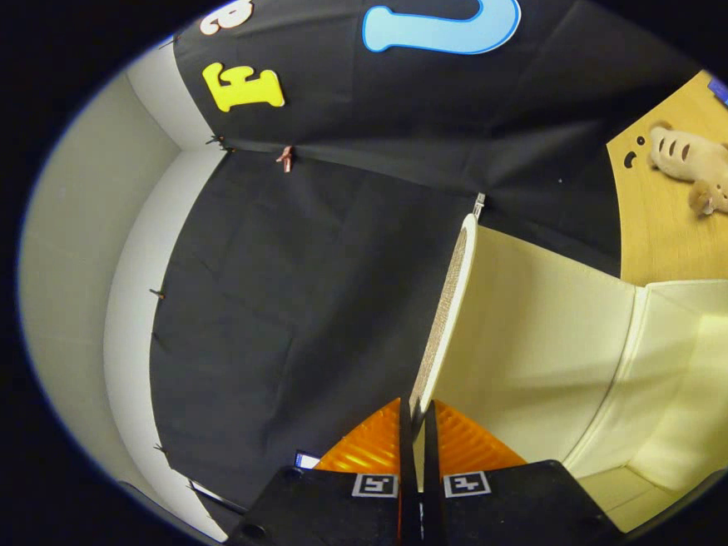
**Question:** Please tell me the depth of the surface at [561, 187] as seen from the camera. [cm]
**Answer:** roughly 64.9 cm

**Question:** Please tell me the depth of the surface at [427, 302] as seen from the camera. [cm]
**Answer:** roughly 74.9 cm

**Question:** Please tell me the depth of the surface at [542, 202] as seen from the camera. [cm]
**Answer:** roughly 69.6 cm

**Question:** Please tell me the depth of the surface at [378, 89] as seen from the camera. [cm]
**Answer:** roughly 57.8 cm

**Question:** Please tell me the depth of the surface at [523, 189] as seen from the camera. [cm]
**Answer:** roughly 71.3 cm

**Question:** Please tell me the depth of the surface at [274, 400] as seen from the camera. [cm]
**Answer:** roughly 75.0 cm

